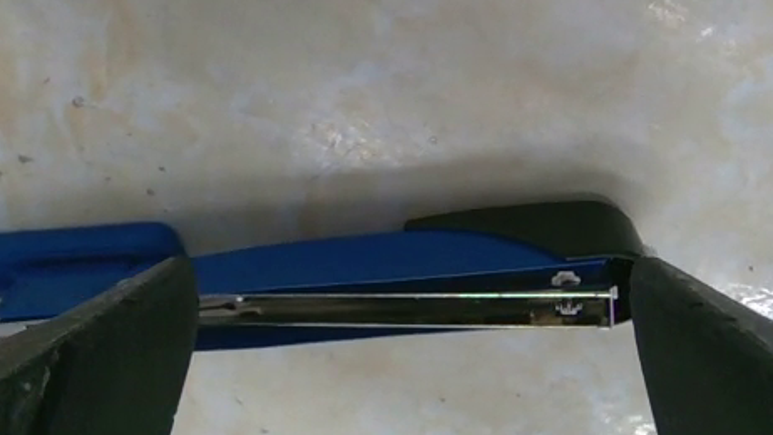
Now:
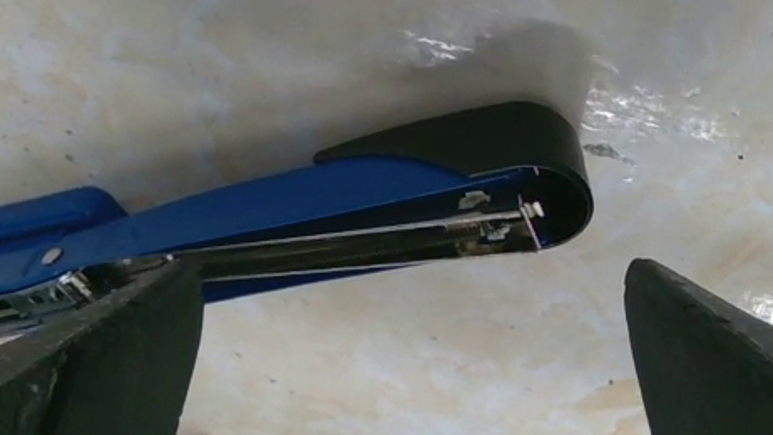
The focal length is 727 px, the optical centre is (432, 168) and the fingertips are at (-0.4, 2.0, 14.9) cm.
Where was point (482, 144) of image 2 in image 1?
[576, 233]
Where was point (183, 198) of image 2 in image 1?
[256, 246]
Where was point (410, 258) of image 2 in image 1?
[484, 323]
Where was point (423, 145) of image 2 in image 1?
[520, 227]
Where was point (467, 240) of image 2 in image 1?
[543, 312]
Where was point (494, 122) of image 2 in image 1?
[586, 216]
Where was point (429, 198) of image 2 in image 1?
[522, 273]
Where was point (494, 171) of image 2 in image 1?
[589, 257]
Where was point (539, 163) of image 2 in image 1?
[627, 254]
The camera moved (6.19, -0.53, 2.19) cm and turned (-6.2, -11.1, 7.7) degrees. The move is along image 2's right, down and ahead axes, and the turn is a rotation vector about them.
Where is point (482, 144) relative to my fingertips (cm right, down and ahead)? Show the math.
Match in image 1: (576, 233)
Lens distortion: small
With the camera's turn undone = (576, 233) rotated by (6.2, 11.1, -7.7) degrees = (732, 125)
Shift in x = 732 - 482 = 250 px
Pixels from centre = 732 - 432 = 300 px
Depth = (focal length * move right - pixels from centre * move ahead) / shift = (727 * 6.19 - 300 * 2.19) / 250 = (4500.13 - 657) / 250 = 3843.13 / 250 = 15.4 cm
Right of the camera = (x - centre x) * depth / focal length = (482 - 432) * 15.4 / 727 = 1.1 cm
Down from the camera = (y - centre y) * depth / focal length = (144 - 168) * 15.4 / 727 = -0.5 cm
Offset = (right, down, depth) - fingertips = (1.1, -0.5, 15.4) - (-0.4, 2.0, 14.9) = (1.5, -2.5, 0.5) cm
Between the fingers? no
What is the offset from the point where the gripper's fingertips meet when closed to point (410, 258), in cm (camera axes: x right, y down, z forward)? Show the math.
Match in image 1: (484, 323)
Lens distortion: small
With the camera's turn undone = (484, 323) rotated by (6.2, 11.1, -7.7) degrees = (643, 228)
Shift in x = 643 - 410 = 233 px
Pixels from centre = 643 - 432 = 211 px
Depth = (focal length * move right - pixels from centre * move ahead) / shift = (727 * 6.19 - 211 * 2.19) / 233 = (4500.13 - 462.09) / 233 = 4038.04 / 233 = 17.3 cm
Right of the camera = (x - centre x) * depth / focal length = (410 - 432) * 17.3 / 727 = -0.5 cm
Down from the camera = (y - centre y) * depth / focal length = (258 - 168) * 17.3 / 727 = 2.1 cm
Offset = (right, down, depth) - fingertips = (-0.5, 2.1, 17.3) - (-0.4, 2.0, 14.9) = (-0.1, 0.1, 2.4) cm
Between the fingers? no
